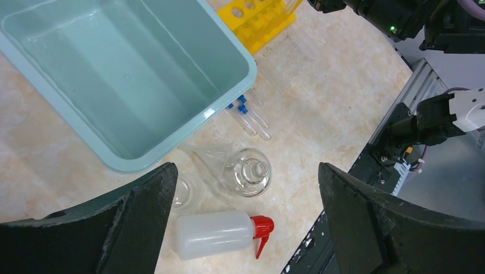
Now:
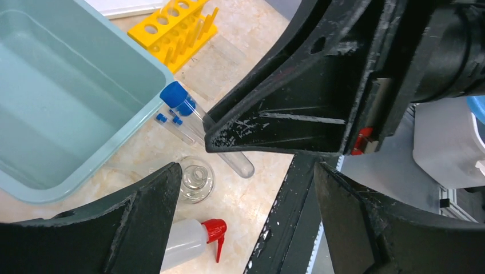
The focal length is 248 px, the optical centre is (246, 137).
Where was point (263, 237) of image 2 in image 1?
[305, 245]
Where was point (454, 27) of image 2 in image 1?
out of view
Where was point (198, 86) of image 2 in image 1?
[268, 77]
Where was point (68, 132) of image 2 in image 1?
[143, 102]
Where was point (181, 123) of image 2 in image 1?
[246, 112]
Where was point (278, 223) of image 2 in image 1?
[322, 233]
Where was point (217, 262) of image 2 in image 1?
[256, 258]
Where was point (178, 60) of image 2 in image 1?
[254, 47]
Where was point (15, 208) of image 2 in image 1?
[91, 164]
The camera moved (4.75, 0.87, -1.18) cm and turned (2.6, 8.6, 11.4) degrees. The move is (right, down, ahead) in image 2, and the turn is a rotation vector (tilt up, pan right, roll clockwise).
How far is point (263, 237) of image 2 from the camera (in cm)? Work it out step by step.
Same point in image 1: (305, 245)
Lens distortion: small
Corrected for the turn = (305, 245) rotated by (-2.6, -8.6, -11.4) degrees = (289, 245)
Disparity in x = 289 - 263 = 26 px
Pixels from centre = 289 - 246 = 43 px
Depth = (focal length × move right - pixels from centre × move ahead) / disparity = (248 × 4.75 - 43 × (-1.18)) / 26 = (1178 - (-50.74)) / 26 = 1228.74 / 26 = 47.3 cm
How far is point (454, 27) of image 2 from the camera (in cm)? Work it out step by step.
Same point in image 1: out of view, so can't triangulate
Estimated depth ≈ 12.4 cm
